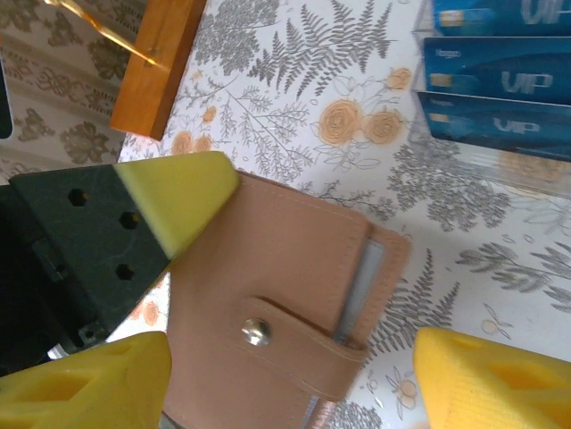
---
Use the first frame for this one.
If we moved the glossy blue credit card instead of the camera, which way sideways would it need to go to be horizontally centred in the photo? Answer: Left
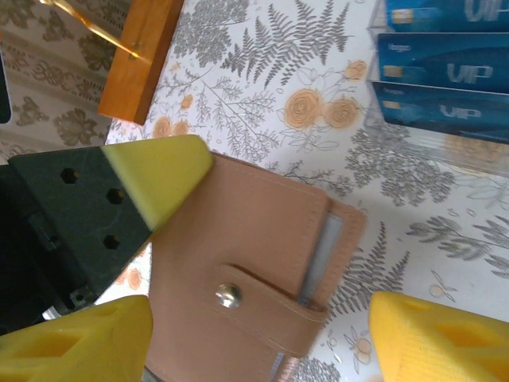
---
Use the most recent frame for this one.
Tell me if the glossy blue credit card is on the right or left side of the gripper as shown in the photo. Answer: Right
